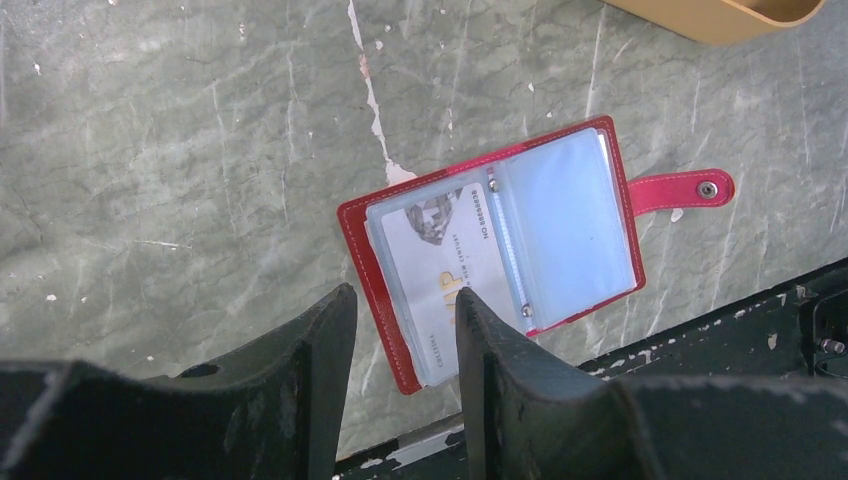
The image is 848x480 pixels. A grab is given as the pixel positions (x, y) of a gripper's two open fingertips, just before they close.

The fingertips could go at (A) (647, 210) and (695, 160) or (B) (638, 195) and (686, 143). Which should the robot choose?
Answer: A

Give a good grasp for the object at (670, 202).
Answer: [[667, 141], [677, 236]]

